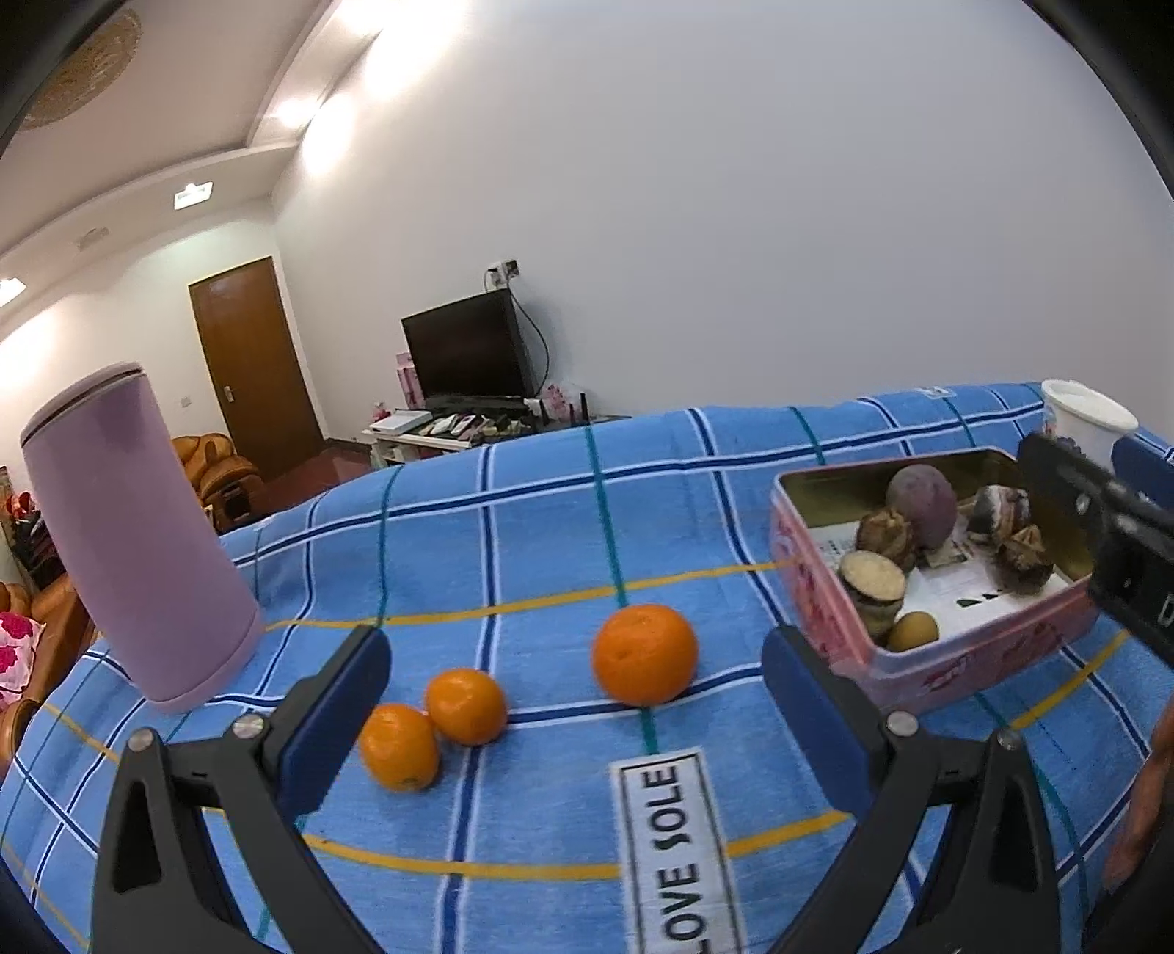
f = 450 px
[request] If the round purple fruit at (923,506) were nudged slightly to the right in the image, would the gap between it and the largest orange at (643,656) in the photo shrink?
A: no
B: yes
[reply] A: no
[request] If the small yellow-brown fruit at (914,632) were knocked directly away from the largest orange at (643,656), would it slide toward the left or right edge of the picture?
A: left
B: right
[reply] B: right
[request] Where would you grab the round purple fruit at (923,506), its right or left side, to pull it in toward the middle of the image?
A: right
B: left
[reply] B: left
